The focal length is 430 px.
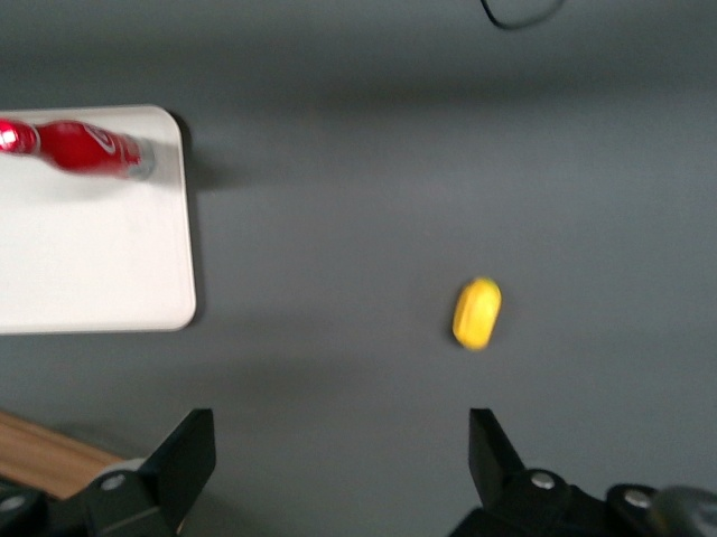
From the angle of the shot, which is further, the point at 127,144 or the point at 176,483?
the point at 127,144

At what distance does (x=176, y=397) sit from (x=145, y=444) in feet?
0.264

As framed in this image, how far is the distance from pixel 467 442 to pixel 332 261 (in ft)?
0.971

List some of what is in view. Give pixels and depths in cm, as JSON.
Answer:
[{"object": "bottle", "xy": [80, 150], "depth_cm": 39.1}]

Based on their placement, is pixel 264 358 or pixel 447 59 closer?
pixel 447 59

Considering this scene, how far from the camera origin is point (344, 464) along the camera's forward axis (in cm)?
56.8

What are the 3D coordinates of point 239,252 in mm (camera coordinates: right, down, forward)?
(-153, -21, 531)

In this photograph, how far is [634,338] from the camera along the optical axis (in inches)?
21.38

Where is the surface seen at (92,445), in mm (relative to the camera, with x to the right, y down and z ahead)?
(-359, 234, 566)

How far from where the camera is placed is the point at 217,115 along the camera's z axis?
0.510 meters

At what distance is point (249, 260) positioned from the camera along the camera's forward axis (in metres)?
0.533

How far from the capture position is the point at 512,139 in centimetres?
51.2

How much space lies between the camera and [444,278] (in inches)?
21.02

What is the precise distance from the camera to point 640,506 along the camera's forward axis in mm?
84

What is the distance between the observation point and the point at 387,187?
20.48 inches

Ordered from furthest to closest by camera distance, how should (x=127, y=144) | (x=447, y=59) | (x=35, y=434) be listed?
(x=35, y=434) > (x=447, y=59) > (x=127, y=144)

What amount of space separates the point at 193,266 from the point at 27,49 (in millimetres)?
315

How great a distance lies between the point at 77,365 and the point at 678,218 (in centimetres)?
77.7
